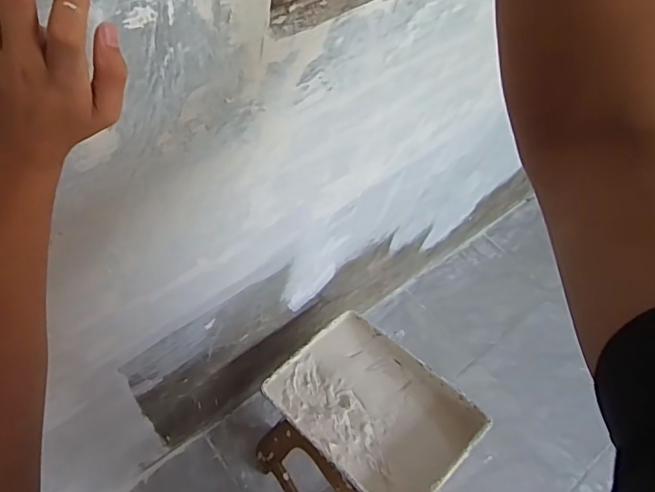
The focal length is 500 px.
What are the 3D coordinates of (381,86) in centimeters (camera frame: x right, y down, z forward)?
(6.5, -19.7, 63.9)

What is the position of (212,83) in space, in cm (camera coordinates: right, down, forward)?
(-10.0, -14.1, 42.8)

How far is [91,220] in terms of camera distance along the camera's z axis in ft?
1.446

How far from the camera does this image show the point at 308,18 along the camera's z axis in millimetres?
467

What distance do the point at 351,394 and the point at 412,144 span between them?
490 millimetres

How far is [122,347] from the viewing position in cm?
67.9

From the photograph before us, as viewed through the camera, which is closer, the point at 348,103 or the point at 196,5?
the point at 196,5

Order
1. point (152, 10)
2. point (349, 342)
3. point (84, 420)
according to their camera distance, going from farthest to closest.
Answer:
point (349, 342) > point (84, 420) > point (152, 10)

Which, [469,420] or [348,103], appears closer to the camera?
[348,103]

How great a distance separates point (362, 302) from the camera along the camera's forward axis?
141.0cm

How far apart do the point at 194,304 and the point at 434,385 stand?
51.8 centimetres

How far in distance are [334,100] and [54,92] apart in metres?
0.356

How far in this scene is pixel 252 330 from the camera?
0.997 meters

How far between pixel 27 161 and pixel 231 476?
117.7 cm

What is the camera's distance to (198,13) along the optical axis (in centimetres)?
36.6

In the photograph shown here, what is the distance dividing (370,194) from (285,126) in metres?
0.349

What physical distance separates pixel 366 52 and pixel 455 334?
1.199m

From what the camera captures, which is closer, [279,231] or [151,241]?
[151,241]

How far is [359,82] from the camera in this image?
23.19 inches

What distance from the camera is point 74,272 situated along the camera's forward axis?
0.480 m

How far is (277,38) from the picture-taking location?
0.447 meters

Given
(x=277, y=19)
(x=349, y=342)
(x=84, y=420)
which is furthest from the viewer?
(x=349, y=342)

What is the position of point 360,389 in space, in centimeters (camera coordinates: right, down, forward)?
(6.3, 28.3, 101.4)
